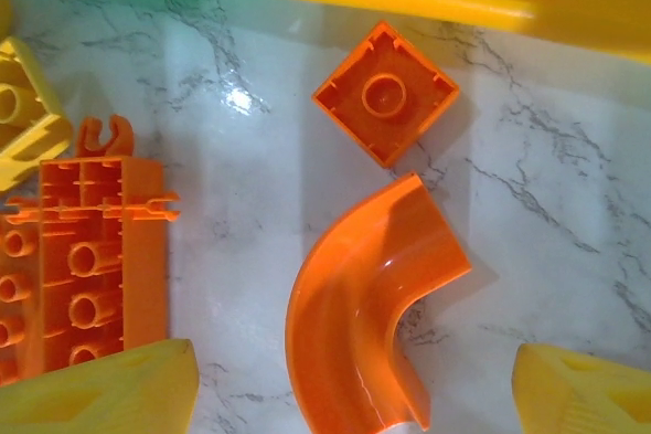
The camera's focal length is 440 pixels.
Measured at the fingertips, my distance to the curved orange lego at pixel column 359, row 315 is 0.040 metres.
